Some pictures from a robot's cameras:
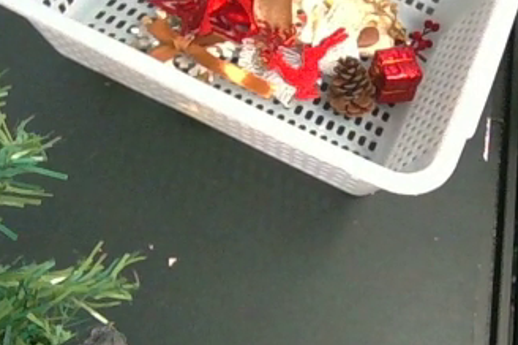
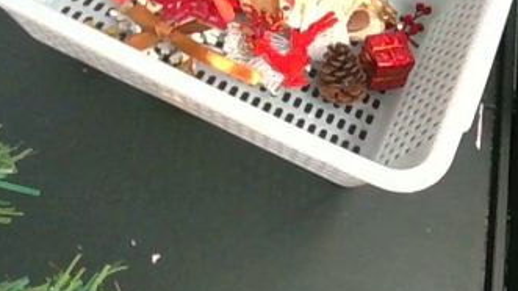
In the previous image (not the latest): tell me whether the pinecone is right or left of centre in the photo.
right

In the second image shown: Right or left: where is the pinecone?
right

